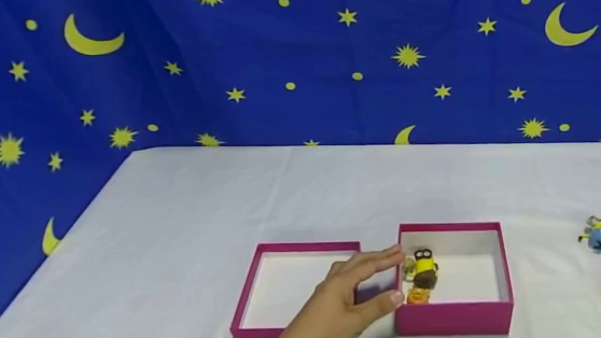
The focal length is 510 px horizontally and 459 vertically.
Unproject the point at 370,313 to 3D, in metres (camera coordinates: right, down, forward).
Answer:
(0.065, 0.146, 0.474)

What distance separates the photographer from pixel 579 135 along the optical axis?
0.711m

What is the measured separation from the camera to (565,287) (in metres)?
0.535

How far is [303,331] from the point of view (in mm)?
456

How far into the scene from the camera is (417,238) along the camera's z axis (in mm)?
587

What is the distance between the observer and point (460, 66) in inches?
26.88

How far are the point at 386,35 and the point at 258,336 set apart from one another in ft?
1.434

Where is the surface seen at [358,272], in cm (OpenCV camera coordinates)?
(5.5, 10.9, 49.4)

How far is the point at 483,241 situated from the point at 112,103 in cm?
56.8

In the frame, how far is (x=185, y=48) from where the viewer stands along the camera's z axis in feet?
2.374

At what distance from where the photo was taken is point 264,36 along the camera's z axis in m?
0.702

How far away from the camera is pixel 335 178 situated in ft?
2.488

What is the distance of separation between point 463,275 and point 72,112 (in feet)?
1.836

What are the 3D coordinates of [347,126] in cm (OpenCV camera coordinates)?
(7.2, -7.3, 78.6)

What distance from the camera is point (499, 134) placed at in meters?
0.743
